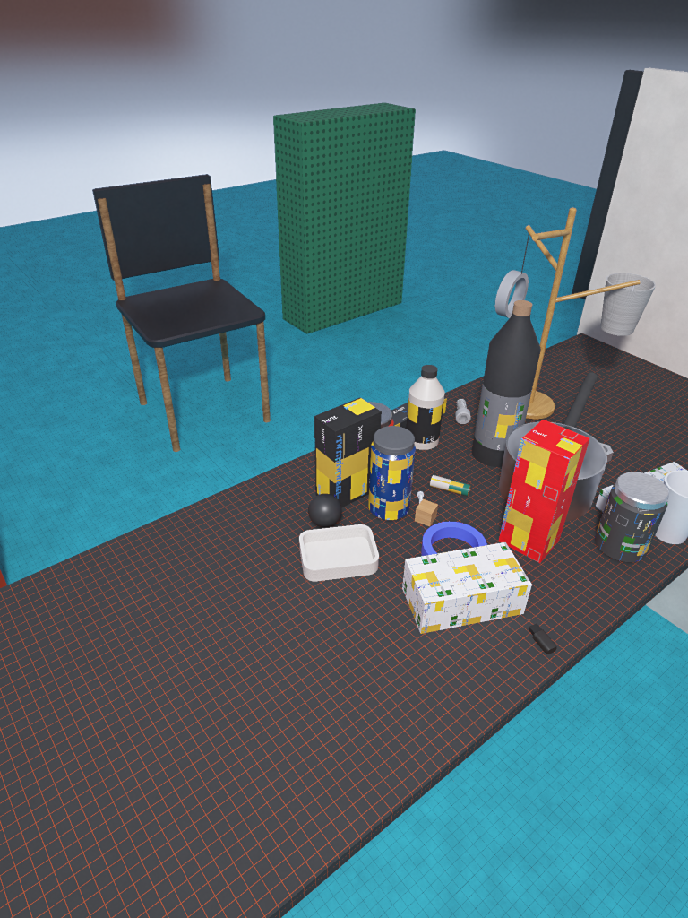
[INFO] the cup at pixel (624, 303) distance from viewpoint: 123 centimeters
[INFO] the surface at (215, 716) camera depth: 80 centimeters
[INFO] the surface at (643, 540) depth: 99 centimeters
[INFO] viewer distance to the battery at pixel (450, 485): 115 centimeters
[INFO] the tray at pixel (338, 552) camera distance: 103 centimeters
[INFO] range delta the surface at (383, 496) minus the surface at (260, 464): -129 centimeters
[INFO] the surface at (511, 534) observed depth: 103 centimeters
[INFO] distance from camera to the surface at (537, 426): 96 centimeters
